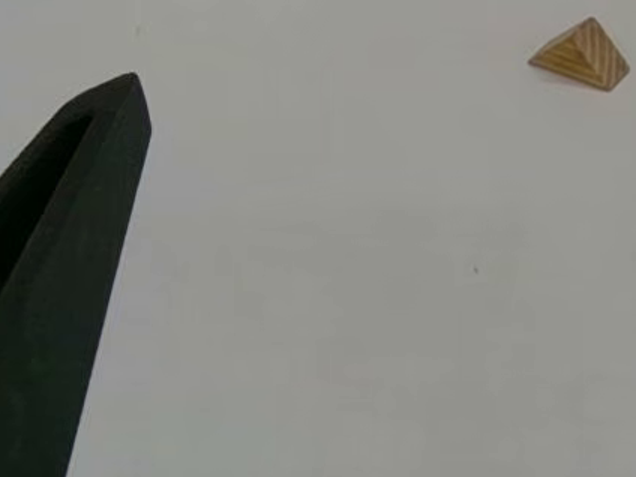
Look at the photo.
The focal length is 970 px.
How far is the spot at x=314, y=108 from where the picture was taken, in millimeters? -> 474 mm
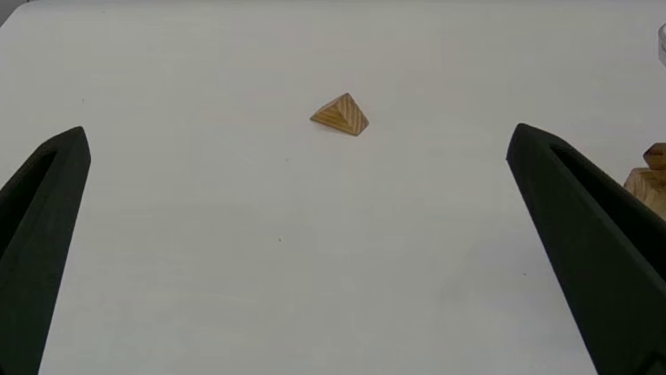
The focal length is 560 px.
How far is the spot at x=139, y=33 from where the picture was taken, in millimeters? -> 606 mm
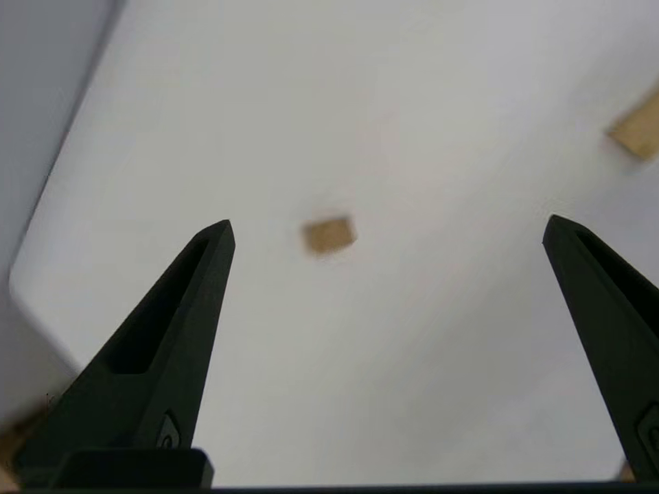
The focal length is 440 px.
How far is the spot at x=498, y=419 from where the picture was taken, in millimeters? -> 367 mm
